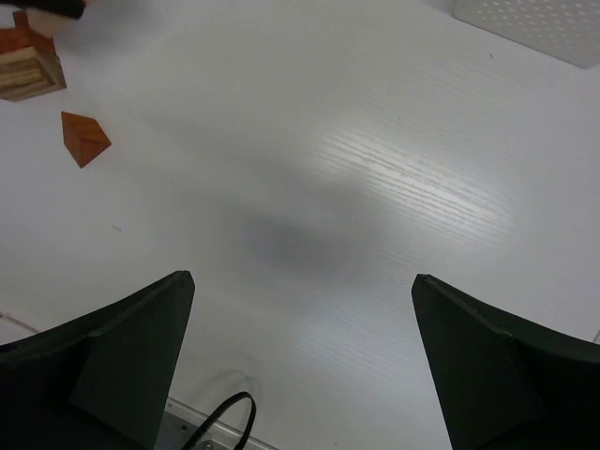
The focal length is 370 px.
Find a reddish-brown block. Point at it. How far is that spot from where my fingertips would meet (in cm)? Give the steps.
Where the fingertips would meet: pixel (299, 283), depth ~ 14.9 cm
Reddish-brown block: pixel (86, 141), depth ~ 31.8 cm
Forward = object depth - fingertip depth = 31.8 - 14.9 = 16.9 cm
Right of the fingertips ~ -18.9 cm
Down from the fingertips ~ -9.8 cm
Straight-line distance = sqrt(forward**2 + right**2 + down**2) = sqrt(16.9**2 + (-18.9)**2 + (-9.8)**2) = 27.2 cm
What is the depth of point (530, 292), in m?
0.319
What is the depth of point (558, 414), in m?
0.064
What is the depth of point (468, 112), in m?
0.305
